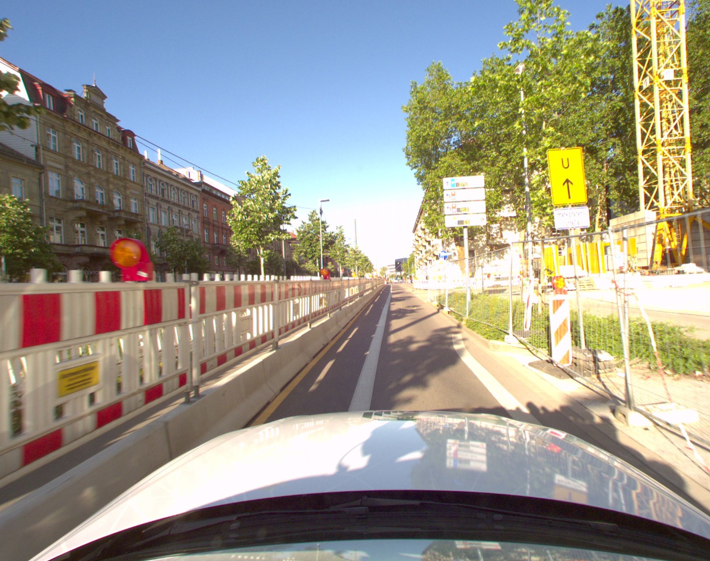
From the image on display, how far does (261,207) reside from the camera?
1264 cm

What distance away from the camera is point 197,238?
45.6 meters

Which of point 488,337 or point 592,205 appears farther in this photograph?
point 592,205

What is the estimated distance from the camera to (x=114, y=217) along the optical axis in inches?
1504

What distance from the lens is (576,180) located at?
207 inches

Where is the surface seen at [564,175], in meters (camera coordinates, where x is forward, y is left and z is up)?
(5.25, -3.36, 1.65)

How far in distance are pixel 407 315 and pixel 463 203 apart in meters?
5.62

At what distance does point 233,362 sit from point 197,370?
728mm

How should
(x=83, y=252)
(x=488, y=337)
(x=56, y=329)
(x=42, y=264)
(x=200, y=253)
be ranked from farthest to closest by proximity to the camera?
(x=200, y=253)
(x=83, y=252)
(x=42, y=264)
(x=488, y=337)
(x=56, y=329)

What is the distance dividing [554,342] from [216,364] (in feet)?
15.8

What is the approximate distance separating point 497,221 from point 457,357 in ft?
102

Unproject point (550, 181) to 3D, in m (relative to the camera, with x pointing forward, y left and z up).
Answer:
(5.26, -3.13, 1.56)

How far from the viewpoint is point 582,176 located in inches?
218

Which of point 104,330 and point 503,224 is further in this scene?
point 503,224

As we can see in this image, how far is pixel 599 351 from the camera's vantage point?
496 centimetres

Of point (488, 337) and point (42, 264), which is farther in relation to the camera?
point (42, 264)

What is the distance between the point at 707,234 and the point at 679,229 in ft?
5.25

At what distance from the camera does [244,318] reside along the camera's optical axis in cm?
432

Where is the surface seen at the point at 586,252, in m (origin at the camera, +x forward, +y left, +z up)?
(22.23, -15.83, 1.88)

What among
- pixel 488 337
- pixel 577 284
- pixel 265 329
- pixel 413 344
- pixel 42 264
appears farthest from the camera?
pixel 42 264

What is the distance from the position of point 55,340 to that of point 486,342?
281 inches

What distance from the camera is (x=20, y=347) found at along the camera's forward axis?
182cm

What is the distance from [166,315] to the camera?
289cm
